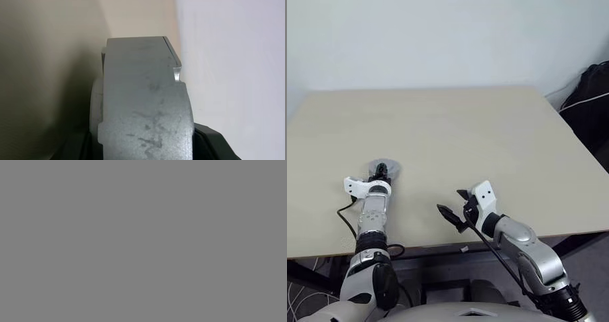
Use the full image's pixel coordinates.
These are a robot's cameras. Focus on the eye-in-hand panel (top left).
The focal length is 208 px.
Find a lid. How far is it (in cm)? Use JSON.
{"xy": [145, 140], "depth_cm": 6.8}
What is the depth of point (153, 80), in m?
0.08
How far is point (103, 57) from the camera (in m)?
0.09
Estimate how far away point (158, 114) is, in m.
0.07
